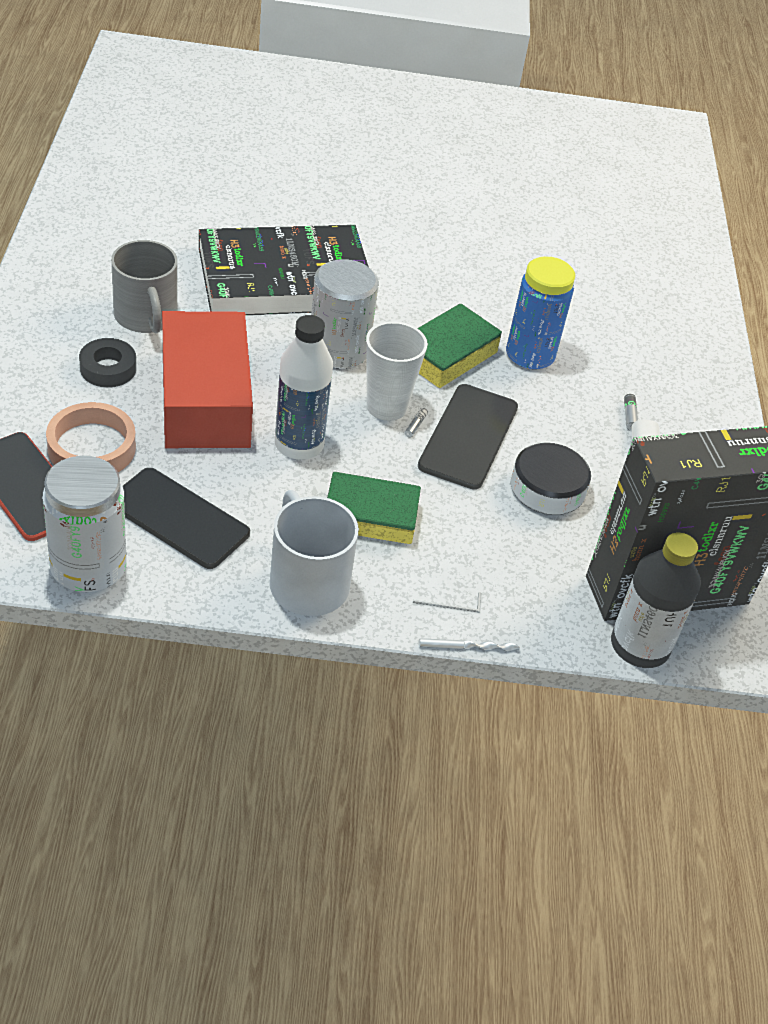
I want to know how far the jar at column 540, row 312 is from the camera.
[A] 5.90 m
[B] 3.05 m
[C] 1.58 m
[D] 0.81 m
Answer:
C
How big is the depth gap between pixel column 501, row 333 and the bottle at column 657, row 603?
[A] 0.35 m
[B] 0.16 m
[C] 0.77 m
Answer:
A
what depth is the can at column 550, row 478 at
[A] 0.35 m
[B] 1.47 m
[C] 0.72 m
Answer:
B
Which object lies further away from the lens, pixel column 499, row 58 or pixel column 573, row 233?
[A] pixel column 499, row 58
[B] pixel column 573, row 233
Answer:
A
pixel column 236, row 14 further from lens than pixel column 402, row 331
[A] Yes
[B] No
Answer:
A
